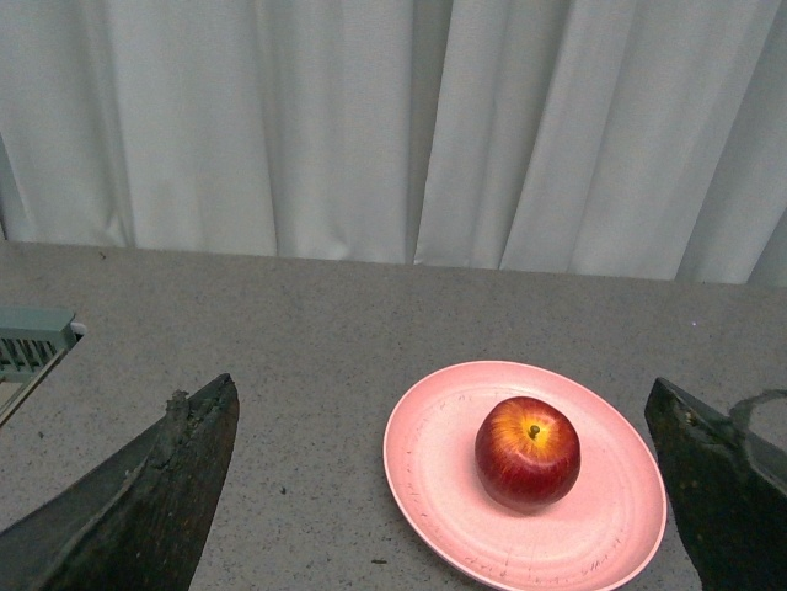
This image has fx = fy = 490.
Query: Estimate the distance from the camera to the apple. (in millimeters) Roughly is fine.
Result: about 349 mm
Query: How far should the jaws open to grab the apple in millimeters? Roughly is fine.
Result: about 75 mm
